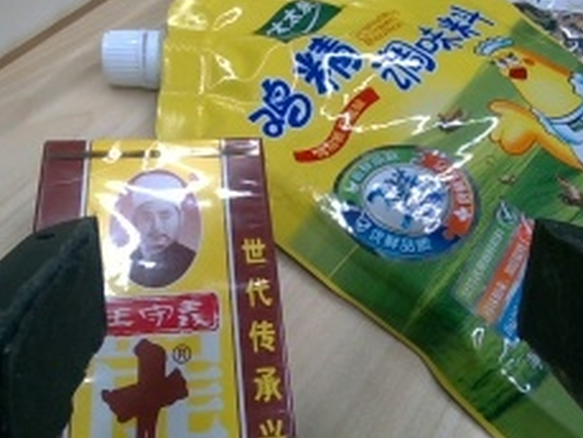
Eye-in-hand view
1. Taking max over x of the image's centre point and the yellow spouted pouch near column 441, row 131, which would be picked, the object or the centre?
the object
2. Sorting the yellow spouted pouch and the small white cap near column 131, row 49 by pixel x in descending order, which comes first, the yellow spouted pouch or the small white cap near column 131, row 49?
the yellow spouted pouch
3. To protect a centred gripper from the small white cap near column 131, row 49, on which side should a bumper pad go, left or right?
left
